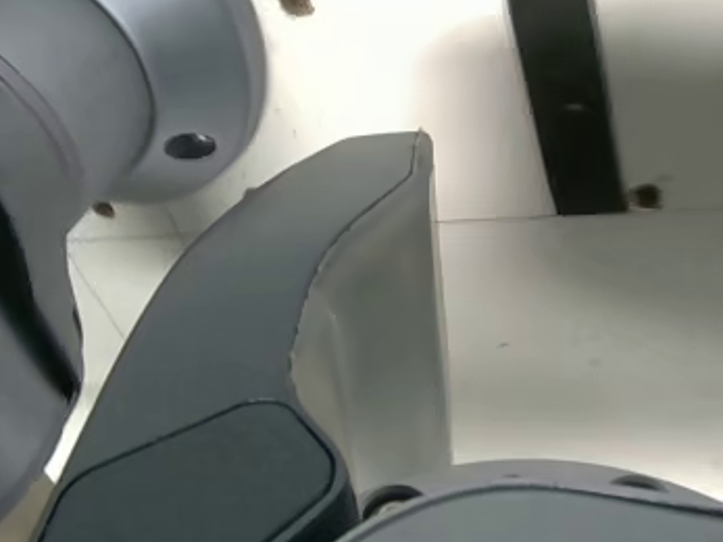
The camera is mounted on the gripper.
Q1. The spot at pixel (157, 495) and the spot at pixel (682, 472): which of them is farther from the lens?
A1. The spot at pixel (682, 472)

Q2. What is the distance between the camera and the spot at pixel (76, 286)? [m]
A2. 0.307 m

Q3. Depth estimate for the spot at pixel (594, 253), please. [m]
A3. 0.226 m

Q4. From the camera's point of view, which is nearer: the spot at pixel (544, 403) or the spot at pixel (490, 23)?
A4. The spot at pixel (490, 23)

Q5. How far is the spot at pixel (451, 169) from me, looking through this camera? [m]
A5. 0.221 m

Q6. How distant is the spot at pixel (76, 286) from the spot at pixel (451, 169)? [m]
A6. 0.158 m

Q7. Q: distance between the spot at pixel (157, 495) and the spot at pixel (490, 23)? [m]
A7. 0.148 m

